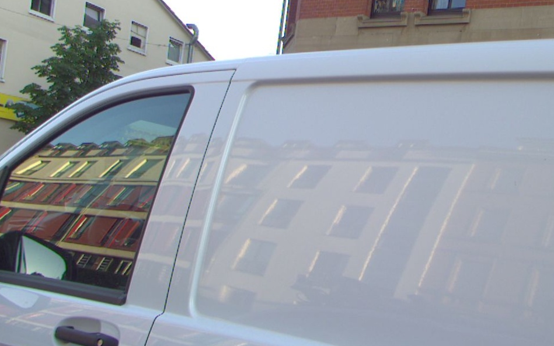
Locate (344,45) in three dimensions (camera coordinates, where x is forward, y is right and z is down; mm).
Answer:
(1335, 157, -281)

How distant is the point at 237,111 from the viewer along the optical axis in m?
1.55

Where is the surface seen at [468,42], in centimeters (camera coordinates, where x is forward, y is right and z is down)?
(118, 40, -26)

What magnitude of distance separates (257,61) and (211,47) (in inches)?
6.3

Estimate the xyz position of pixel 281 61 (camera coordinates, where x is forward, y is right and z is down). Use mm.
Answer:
(1446, 13, -263)

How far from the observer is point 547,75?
3.48ft

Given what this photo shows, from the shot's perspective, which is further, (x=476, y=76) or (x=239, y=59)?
(x=239, y=59)

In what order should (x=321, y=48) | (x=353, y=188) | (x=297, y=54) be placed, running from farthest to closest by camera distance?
1. (x=297, y=54)
2. (x=321, y=48)
3. (x=353, y=188)

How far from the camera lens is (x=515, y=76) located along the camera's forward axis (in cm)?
110

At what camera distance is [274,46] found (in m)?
1.38

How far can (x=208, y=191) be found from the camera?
1.53 meters

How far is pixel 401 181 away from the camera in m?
1.17

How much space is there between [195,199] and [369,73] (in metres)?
0.58

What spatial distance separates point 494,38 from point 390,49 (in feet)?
0.83

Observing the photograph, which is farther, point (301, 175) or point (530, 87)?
point (301, 175)

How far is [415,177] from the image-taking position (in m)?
1.17

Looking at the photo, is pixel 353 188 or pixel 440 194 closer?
pixel 440 194

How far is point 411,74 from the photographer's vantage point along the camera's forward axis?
4.06 feet

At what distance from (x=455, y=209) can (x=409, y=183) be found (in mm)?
117

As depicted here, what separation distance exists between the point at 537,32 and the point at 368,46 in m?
0.39

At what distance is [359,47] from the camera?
4.36ft

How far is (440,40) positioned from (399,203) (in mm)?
345

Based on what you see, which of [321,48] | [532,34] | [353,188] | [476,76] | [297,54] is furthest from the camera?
[297,54]
